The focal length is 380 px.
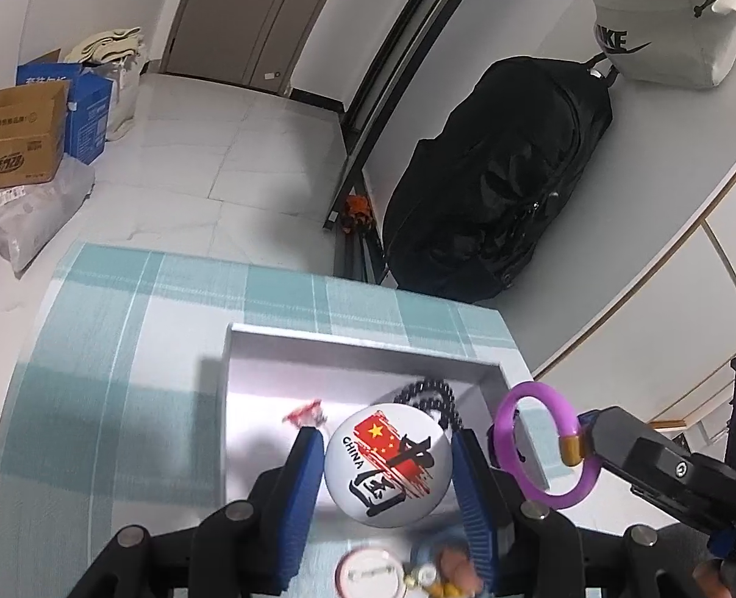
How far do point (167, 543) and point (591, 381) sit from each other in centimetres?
69.2

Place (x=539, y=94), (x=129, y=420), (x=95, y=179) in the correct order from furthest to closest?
1. (x=95, y=179)
2. (x=539, y=94)
3. (x=129, y=420)

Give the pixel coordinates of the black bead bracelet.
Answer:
(434, 391)

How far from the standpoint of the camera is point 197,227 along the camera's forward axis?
0.945m

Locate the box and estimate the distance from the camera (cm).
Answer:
[239, 421], 20.5 cm

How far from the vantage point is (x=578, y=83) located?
0.398 meters

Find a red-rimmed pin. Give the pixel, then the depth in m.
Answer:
(371, 578), 0.164 m

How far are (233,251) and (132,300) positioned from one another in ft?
2.437

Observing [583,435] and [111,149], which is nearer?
[583,435]

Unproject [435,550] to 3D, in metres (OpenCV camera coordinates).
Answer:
(0.040, 0.152, 0.190)

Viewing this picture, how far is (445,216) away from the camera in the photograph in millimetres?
527

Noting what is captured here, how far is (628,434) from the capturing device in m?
0.098

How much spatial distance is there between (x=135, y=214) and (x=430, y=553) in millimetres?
1048

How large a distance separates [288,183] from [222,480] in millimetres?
1292

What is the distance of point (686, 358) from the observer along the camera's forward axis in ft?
2.015

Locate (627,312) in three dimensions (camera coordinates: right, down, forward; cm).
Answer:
(36.3, 0.7, 43.9)

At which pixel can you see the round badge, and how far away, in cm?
[388,464], 10.9 cm

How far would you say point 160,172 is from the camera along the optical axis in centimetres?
105.4

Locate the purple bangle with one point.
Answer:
(538, 442)

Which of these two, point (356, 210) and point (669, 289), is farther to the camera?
point (356, 210)

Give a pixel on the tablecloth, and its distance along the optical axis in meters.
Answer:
[99,397], 0.173 meters

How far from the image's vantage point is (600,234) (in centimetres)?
44.1

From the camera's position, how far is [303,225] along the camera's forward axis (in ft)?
3.759
